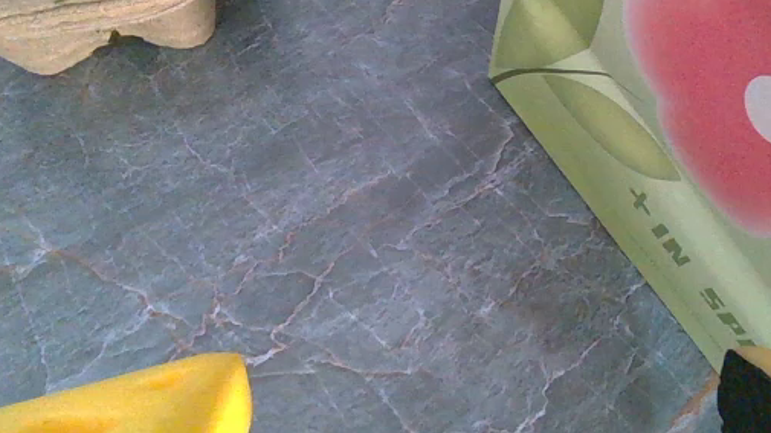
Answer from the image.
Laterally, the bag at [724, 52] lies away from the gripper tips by 1.6 in right.
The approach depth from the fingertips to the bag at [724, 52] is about 1.2 in.
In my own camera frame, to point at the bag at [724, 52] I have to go up.
